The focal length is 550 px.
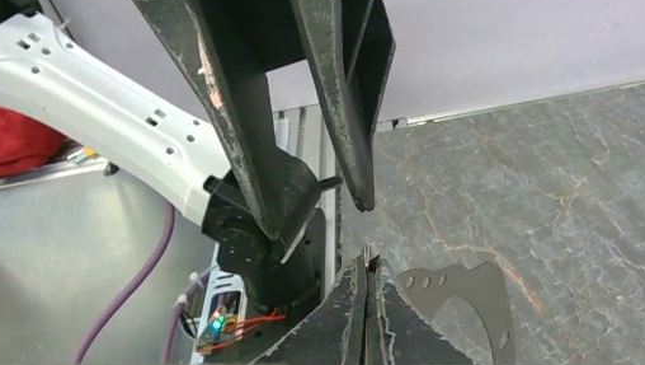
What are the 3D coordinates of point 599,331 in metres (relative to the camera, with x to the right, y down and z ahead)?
(0.214, 0.115, 0.400)

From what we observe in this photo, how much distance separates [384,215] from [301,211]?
0.161 meters

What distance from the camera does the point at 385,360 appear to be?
0.078 m

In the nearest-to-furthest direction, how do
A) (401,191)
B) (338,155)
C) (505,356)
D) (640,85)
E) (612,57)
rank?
(338,155) → (505,356) → (401,191) → (640,85) → (612,57)

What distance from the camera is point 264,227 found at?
167 mm

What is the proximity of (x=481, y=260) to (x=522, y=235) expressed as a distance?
4.6 centimetres

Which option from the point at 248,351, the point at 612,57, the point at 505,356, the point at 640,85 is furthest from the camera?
the point at 612,57

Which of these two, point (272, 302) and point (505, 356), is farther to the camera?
point (272, 302)

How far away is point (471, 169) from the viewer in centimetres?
57.4

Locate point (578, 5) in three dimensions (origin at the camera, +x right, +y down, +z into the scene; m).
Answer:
(0.309, -0.213, 0.645)

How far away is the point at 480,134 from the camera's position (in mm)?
615

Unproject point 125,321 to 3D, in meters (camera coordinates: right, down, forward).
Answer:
(-0.186, 0.132, 0.533)

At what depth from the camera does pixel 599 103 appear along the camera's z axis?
604 mm

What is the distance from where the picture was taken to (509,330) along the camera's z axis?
42.2cm

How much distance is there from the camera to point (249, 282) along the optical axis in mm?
457

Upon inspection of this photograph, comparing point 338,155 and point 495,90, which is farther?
point 495,90

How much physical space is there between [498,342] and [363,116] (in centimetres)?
29.9

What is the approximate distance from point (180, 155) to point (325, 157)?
0.274m

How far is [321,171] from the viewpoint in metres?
0.637

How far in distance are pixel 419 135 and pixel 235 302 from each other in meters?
0.287

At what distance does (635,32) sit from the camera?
0.662 metres

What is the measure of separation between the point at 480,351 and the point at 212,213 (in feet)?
0.755
